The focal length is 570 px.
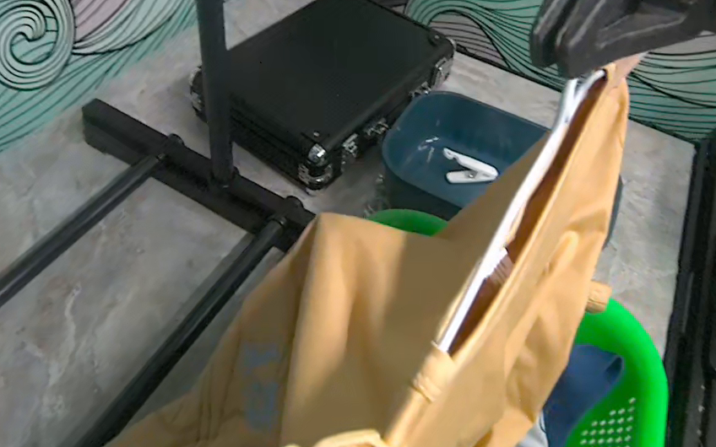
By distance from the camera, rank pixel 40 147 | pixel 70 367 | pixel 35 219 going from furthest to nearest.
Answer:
1. pixel 40 147
2. pixel 35 219
3. pixel 70 367

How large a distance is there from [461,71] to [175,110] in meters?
0.399

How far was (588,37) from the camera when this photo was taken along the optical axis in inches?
6.97

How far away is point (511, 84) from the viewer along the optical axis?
31.41 inches

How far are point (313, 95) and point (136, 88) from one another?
0.812 feet

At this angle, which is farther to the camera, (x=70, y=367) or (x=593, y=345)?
(x=70, y=367)

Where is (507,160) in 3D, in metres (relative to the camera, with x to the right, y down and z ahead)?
(0.180, -0.073, 0.678)

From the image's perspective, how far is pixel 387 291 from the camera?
0.985 feet

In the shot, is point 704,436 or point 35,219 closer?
point 704,436

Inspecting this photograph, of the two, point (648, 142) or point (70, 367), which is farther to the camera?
point (648, 142)

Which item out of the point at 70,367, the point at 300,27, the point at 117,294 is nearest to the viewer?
the point at 70,367

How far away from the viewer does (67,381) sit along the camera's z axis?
0.488 meters

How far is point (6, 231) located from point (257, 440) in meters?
0.397

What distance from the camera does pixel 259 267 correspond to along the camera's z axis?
0.572 metres

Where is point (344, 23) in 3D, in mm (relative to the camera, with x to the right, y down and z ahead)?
(-18, -255, 743)

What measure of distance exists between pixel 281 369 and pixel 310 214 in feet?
0.830

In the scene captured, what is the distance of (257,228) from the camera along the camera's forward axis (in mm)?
588

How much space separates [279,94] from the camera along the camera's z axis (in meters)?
0.638

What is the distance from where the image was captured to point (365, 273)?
0.312 meters

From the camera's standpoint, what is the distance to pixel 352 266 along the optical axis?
0.315 m

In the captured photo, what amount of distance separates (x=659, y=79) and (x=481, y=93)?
0.263 metres

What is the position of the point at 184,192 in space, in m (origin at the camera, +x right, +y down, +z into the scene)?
(-0.186, -0.034, 0.616)

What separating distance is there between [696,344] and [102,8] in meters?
0.753
